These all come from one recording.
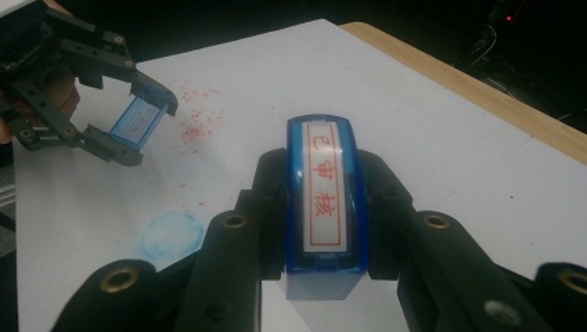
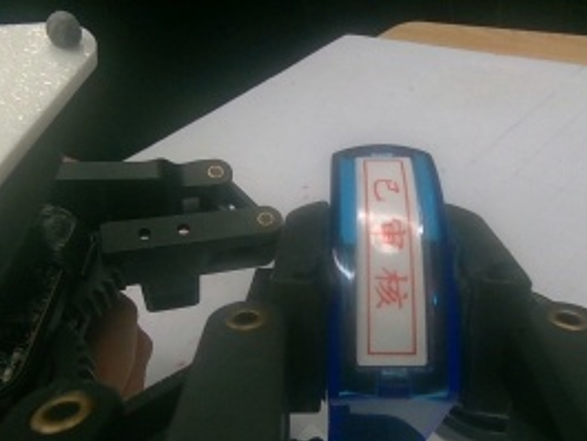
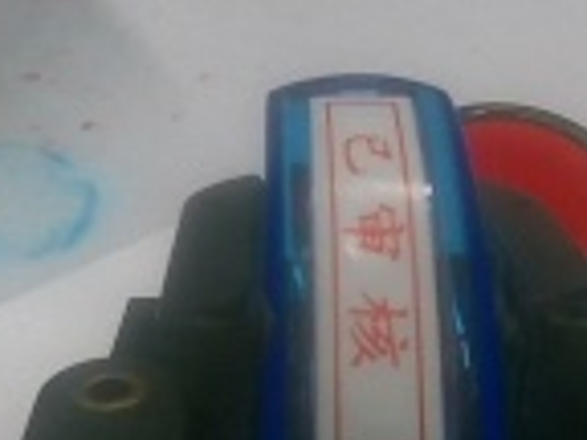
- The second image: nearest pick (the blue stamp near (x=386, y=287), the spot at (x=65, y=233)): the blue stamp near (x=386, y=287)
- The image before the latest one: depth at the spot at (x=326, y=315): 7.9 cm
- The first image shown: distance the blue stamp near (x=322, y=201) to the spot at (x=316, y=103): 30.9 cm
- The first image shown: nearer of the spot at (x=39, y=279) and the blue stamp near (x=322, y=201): the blue stamp near (x=322, y=201)
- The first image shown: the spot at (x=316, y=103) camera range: 37.9 cm
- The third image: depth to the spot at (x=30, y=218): 23.8 cm
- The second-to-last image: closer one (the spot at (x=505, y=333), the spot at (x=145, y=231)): the spot at (x=505, y=333)
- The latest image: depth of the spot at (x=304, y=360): 8.3 cm
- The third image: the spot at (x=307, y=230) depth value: 8.9 cm
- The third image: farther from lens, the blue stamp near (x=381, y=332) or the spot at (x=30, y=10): the spot at (x=30, y=10)
